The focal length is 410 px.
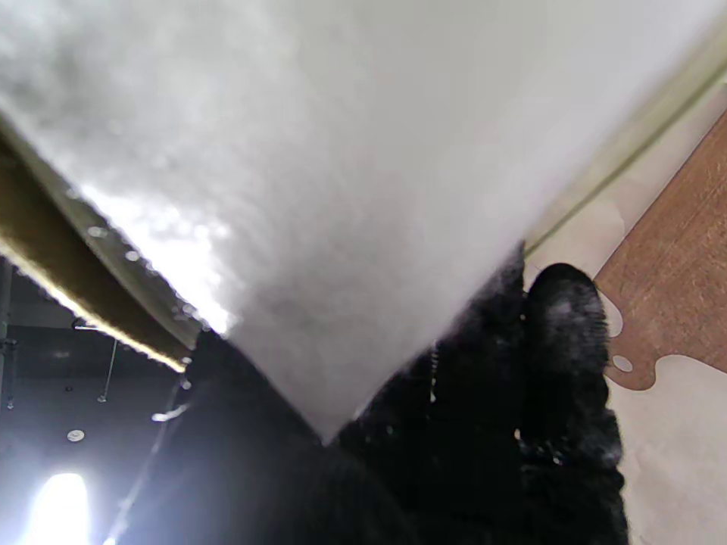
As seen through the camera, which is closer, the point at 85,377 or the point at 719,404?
the point at 719,404

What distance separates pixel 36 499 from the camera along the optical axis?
248.3 centimetres

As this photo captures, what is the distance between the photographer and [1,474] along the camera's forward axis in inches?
95.87

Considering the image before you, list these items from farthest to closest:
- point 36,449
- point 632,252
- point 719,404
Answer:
1. point 36,449
2. point 632,252
3. point 719,404

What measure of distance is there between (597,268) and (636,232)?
55mm

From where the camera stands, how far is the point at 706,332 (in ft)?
1.287

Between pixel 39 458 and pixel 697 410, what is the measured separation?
11.202 feet

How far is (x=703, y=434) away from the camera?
38.6 cm

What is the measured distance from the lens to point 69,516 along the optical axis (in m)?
2.353

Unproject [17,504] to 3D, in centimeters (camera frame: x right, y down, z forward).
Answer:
(-207.4, 139.3, 241.4)

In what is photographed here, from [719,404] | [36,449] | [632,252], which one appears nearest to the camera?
[719,404]

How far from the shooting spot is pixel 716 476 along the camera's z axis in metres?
0.376

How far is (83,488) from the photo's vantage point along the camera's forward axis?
2.644 m

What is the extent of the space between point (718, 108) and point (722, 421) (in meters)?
0.304

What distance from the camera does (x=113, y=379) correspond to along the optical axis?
3052 millimetres

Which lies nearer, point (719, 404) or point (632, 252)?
point (719, 404)

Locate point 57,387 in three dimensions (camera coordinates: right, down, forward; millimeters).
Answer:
(-2094, 794, 2812)

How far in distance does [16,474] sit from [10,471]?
32mm

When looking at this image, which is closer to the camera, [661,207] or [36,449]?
[661,207]

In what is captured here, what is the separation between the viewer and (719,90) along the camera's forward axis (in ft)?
1.335

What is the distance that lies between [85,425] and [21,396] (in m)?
0.429

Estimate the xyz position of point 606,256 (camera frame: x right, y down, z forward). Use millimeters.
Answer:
(276, -17, 466)

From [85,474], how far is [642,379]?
10.992 feet
